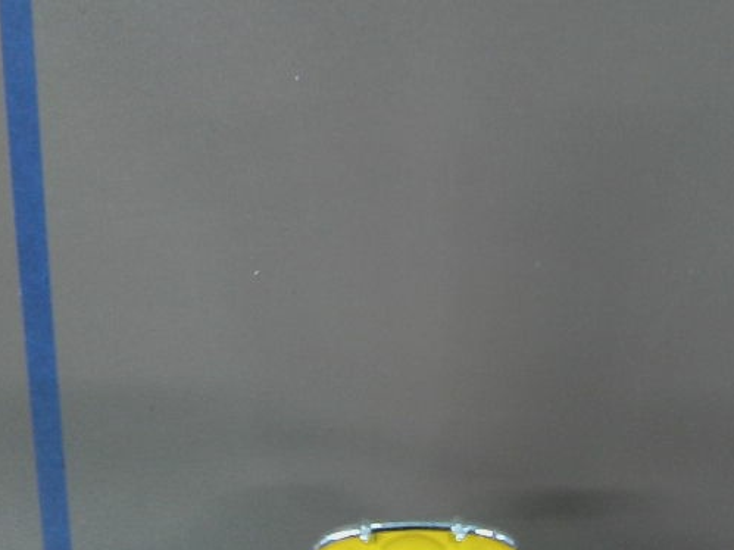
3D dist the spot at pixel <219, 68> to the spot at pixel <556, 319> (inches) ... 5.2
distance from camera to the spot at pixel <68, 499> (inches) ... 9.5
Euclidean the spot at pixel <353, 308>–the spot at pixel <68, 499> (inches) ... 4.8
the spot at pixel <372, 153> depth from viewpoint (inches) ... 8.2
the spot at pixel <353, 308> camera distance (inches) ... 8.7
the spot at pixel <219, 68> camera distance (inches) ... 8.0
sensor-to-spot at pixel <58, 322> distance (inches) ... 8.9
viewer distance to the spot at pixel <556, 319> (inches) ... 8.6
